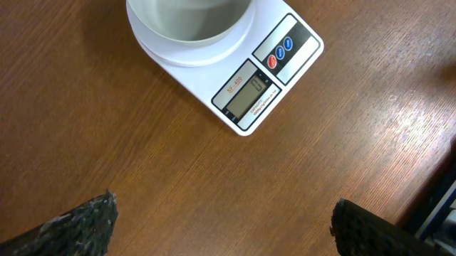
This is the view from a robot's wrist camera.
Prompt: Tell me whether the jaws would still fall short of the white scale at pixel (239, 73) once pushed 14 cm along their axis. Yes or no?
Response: Yes.

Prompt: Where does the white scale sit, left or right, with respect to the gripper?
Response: right

